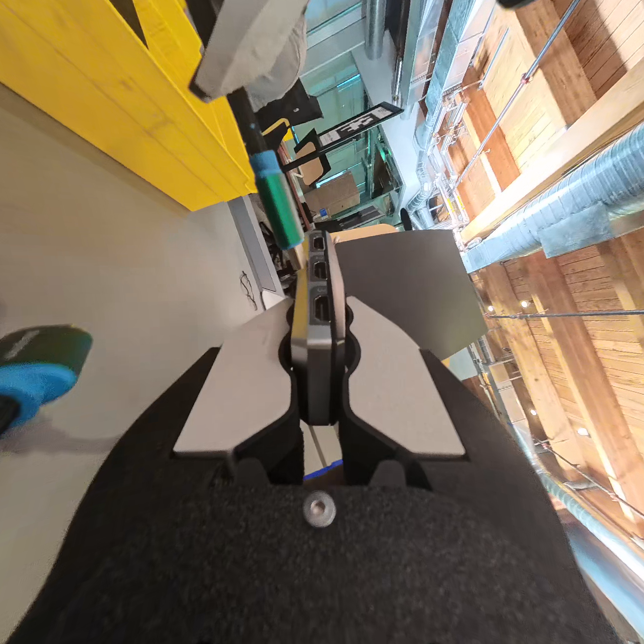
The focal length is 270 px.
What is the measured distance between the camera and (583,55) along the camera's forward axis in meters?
2.42

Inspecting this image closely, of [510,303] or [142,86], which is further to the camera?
[510,303]

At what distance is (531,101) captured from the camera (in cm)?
309.4

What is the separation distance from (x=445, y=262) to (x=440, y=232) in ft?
0.26

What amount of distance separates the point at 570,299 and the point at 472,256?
1325mm

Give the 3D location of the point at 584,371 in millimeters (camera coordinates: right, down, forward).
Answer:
(3444, 654, 3549)

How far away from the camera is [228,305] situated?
1.284 feet

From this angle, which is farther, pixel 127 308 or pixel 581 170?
pixel 581 170

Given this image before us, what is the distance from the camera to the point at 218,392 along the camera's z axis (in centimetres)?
7.7

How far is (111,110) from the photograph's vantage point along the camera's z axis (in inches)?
8.72

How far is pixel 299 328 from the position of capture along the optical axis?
8.8cm

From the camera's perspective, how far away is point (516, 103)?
3337mm

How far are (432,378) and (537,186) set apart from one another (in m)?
3.69

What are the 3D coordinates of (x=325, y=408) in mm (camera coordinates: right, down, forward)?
(1, 29, 92)

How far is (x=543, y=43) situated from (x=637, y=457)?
15.867 feet

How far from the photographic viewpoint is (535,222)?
8.178ft

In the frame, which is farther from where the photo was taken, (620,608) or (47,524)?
(620,608)

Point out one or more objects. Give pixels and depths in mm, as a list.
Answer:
- switch (315, 348): 82 mm
